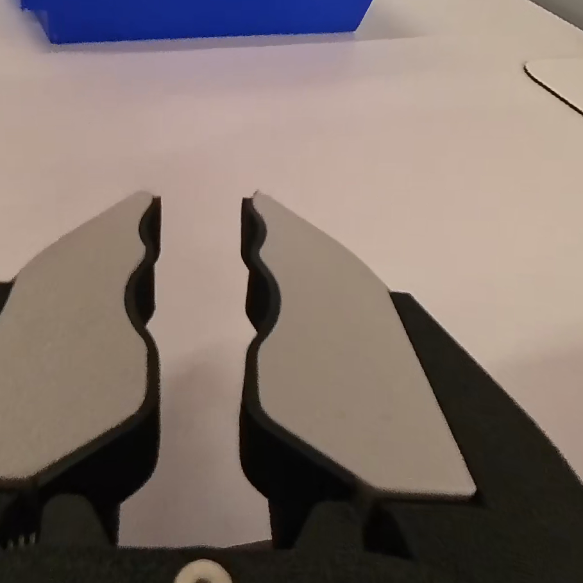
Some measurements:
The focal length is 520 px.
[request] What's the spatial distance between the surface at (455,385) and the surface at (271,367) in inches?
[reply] Roughly 1.0 in.
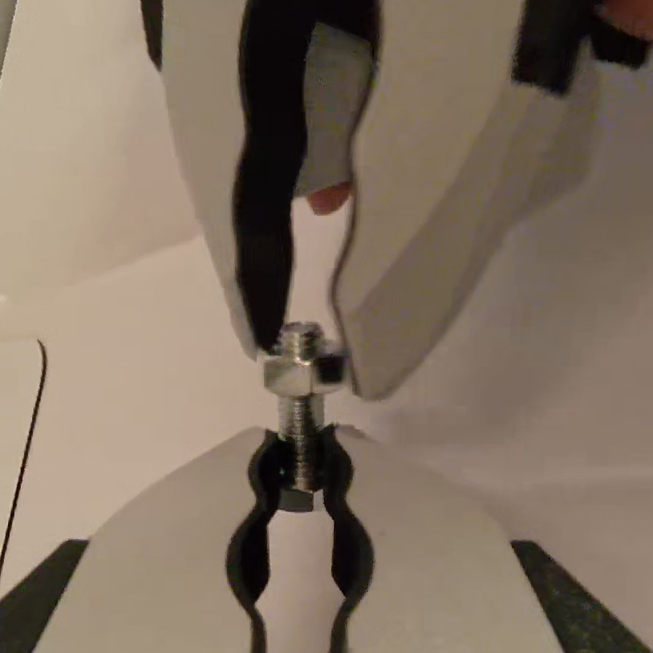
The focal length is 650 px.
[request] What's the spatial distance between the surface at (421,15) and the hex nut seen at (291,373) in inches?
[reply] Roughly 2.2 in.
